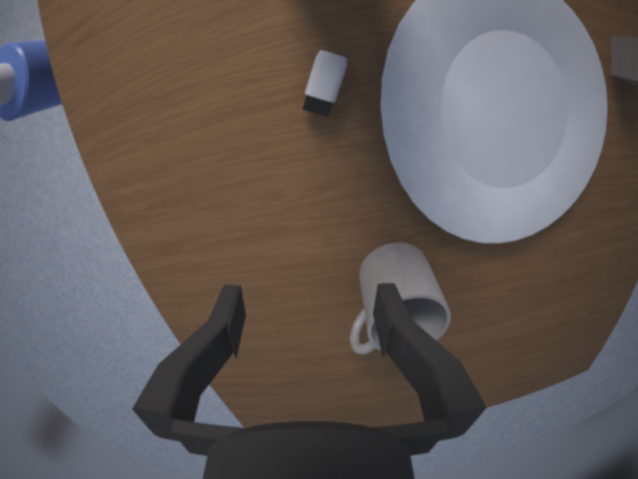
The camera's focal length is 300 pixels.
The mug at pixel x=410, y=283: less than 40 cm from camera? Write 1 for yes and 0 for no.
1
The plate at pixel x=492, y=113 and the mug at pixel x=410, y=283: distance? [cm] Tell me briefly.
roughly 16.2 cm
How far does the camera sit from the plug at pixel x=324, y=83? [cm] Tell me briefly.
It's roughly 19.8 cm from the lens.
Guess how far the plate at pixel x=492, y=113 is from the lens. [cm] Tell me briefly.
The camera is 21.7 cm from the plate at pixel x=492, y=113.
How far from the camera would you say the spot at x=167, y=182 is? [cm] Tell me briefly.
Depth: 25.4 cm.
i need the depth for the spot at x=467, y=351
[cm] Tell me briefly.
I'd say 37.9 cm.
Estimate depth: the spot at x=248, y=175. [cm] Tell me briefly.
I'd say 25.3 cm.
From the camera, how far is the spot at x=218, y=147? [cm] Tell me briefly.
That's 23.9 cm.
